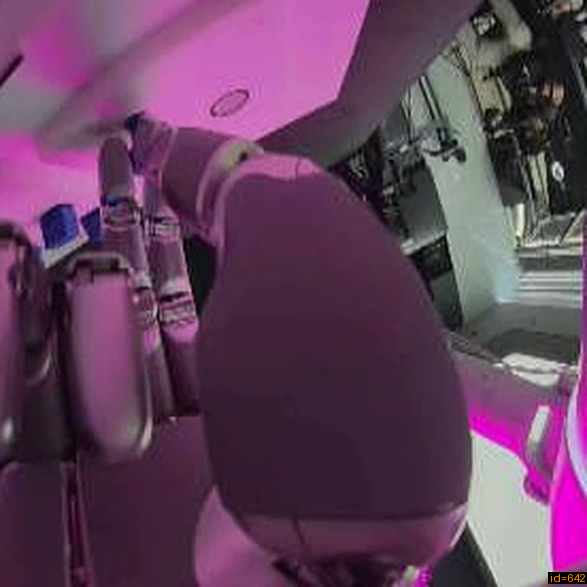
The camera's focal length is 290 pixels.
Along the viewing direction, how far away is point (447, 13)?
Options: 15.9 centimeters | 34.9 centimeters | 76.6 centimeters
15.9 centimeters
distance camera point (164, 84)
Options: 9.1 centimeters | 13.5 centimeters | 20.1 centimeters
9.1 centimeters
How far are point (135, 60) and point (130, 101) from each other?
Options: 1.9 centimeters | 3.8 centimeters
1.9 centimeters
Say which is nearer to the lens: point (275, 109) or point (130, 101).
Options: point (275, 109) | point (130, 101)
point (130, 101)
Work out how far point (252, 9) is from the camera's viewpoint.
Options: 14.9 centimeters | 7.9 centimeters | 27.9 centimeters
7.9 centimeters
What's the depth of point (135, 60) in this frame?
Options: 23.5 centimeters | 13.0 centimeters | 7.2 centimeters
7.2 centimeters
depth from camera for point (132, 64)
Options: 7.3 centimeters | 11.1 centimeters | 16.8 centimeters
7.3 centimeters
